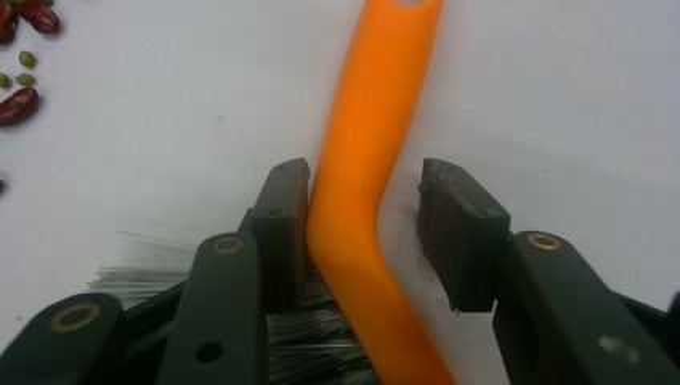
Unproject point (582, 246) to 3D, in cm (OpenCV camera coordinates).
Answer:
(7.5, 1.7, 10.6)

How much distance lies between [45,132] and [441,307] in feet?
0.455

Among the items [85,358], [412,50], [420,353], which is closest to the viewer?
[85,358]

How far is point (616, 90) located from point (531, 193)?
0.158 ft

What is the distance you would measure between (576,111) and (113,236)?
0.508ft

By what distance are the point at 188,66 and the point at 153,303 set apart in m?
0.086

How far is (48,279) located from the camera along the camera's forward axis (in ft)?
0.343

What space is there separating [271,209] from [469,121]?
7.5cm

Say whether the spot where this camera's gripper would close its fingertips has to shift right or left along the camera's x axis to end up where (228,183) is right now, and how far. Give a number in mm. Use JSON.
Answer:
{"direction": "left", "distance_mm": 44}

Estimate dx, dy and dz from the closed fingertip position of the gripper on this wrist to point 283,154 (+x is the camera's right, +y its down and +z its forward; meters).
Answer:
(-0.027, -0.019, 0.000)

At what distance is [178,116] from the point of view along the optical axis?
11.5cm

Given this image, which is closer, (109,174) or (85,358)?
(85,358)

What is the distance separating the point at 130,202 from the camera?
109mm

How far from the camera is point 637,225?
0.353 feet

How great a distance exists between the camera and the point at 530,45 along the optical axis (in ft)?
0.394

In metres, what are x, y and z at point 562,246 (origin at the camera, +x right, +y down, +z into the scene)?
(0.040, 0.010, 0.063)

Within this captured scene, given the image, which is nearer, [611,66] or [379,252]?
[379,252]

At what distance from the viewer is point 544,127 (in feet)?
0.375

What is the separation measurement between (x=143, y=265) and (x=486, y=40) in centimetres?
13.5

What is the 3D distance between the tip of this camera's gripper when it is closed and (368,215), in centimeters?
2.3

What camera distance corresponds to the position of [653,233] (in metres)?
0.107

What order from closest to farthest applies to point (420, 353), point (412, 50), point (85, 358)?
point (85, 358)
point (420, 353)
point (412, 50)

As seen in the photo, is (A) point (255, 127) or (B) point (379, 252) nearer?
(B) point (379, 252)

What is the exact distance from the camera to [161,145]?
0.372ft

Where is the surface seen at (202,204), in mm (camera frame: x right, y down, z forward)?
(-43, 4, 109)

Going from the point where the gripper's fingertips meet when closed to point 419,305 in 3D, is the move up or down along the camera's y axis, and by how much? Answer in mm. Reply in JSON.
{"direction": "down", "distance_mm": 27}

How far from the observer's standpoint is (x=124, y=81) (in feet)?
0.387
